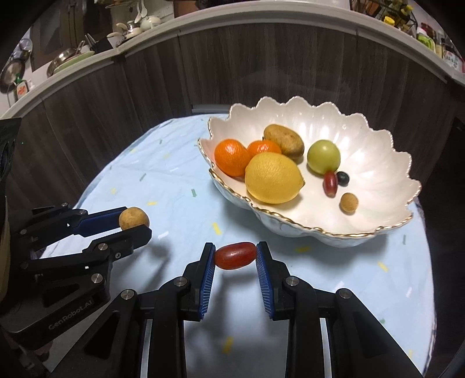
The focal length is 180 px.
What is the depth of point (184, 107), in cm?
66.2
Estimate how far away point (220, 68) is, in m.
0.486
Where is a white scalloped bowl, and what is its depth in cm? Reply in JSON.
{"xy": [383, 187], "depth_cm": 17.7}
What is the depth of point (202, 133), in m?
0.336
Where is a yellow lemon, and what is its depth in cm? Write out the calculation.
Position in the image: (273, 177)
Edges: (249, 162), (297, 194)
Span in the image = √((297 - 249)² + (194 - 162)²) = 58 px
Actual span ≈ 5.9 cm
Depth = focal length · actual span / span in the image = 180 · 5.9 / 58 = 18.3 cm
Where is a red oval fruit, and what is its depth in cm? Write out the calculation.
Position in the image: (238, 255)
Edges: (233, 243), (238, 268)
Span in the image = √((238 - 233)² + (268 - 243)²) = 25 px
Actual span ≈ 1.7 cm
Depth = focal length · actual span / span in the image = 180 · 1.7 / 25 = 12.2 cm
